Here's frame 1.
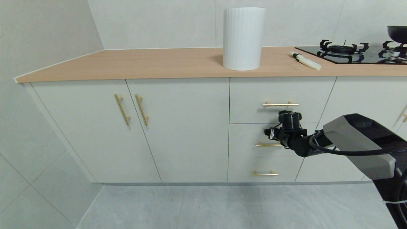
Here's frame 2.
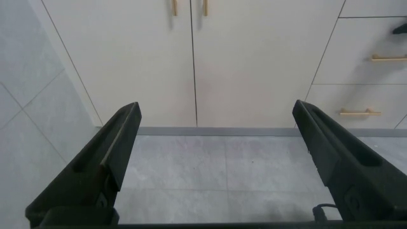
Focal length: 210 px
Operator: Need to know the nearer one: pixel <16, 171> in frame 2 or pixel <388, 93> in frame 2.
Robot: pixel <16, 171> in frame 2
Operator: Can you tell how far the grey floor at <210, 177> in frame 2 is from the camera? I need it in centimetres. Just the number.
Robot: 87.6
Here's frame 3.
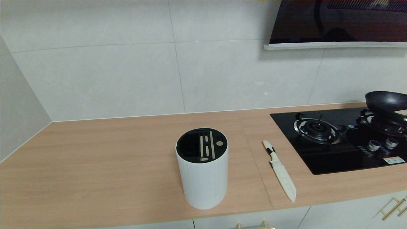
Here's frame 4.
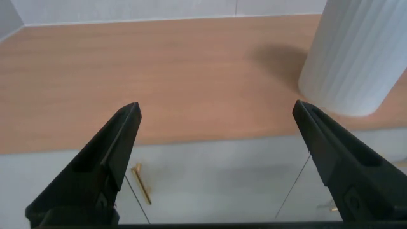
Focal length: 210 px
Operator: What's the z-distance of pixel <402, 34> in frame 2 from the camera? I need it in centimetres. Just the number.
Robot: 61.6
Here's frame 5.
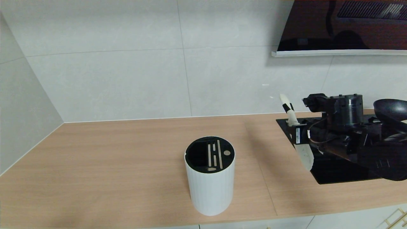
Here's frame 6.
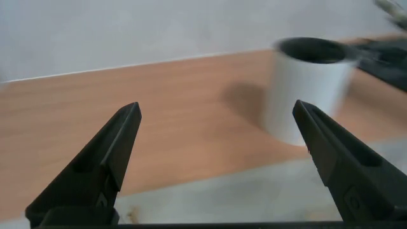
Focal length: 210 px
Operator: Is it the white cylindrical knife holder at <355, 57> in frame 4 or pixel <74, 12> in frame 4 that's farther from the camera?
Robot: pixel <74, 12> in frame 4
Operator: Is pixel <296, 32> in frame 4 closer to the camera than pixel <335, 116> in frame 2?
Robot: Yes
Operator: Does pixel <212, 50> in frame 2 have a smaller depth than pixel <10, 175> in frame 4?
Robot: No
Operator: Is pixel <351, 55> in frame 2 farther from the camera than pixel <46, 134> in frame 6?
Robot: Yes
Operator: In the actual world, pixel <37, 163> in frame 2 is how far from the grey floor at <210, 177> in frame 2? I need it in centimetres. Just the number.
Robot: 60.7
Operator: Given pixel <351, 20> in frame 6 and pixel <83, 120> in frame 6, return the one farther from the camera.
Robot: pixel <351, 20> in frame 6
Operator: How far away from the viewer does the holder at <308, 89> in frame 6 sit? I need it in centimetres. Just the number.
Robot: 38.5
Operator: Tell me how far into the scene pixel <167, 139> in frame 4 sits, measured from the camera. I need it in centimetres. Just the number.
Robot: 34.1
